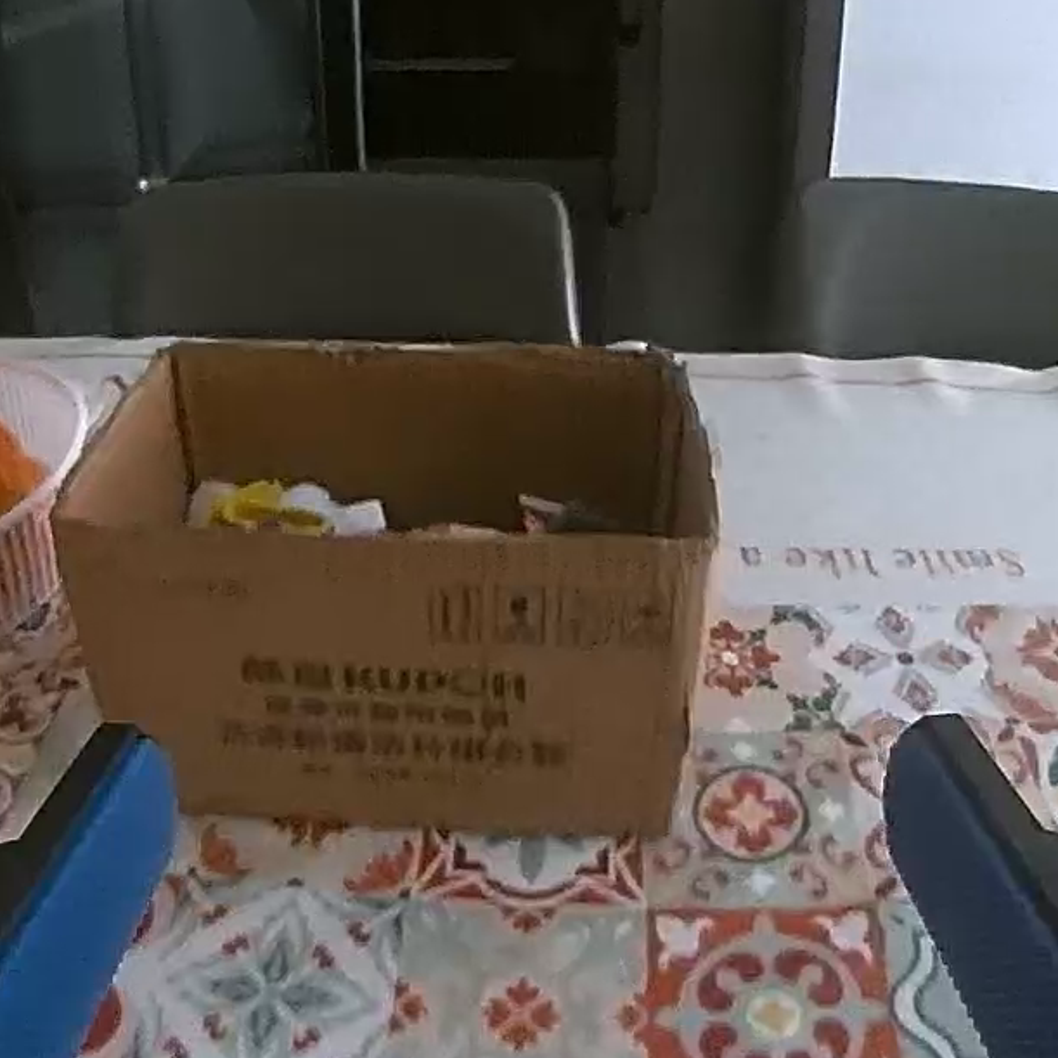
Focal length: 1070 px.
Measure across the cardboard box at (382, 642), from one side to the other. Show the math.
Real size ≈ 20.4 cm
Edge pixels: (381, 823), (386, 349)
Size in pixels = √((386 - 381)² + (823 - 349)²) = 474 px
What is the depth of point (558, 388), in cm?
47.0
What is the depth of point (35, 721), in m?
0.47
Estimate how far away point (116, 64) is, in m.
1.61
